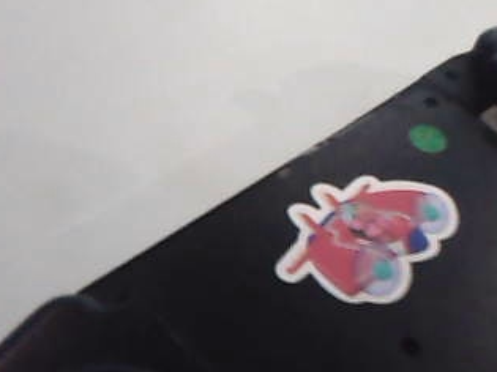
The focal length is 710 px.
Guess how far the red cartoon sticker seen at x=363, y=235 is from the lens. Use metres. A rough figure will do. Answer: 0.17
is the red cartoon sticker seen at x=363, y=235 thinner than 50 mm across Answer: yes
